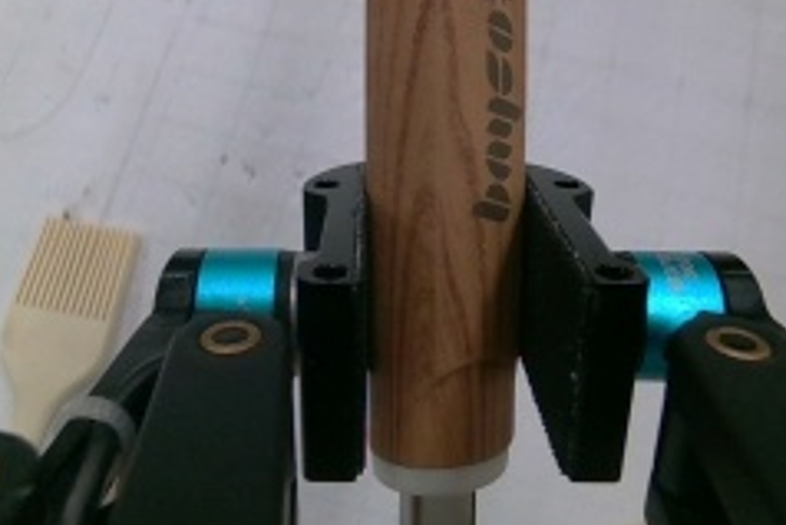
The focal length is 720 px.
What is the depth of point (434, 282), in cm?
8.4
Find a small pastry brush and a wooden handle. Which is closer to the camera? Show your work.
Small pastry brush: pixel (71, 298), depth ≈ 21.5 cm
Wooden handle: pixel (444, 31), depth ≈ 8.2 cm
Compare the depths: 8.2 < 21.5
Closer: wooden handle
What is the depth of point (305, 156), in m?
0.236
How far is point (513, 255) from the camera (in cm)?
8.7
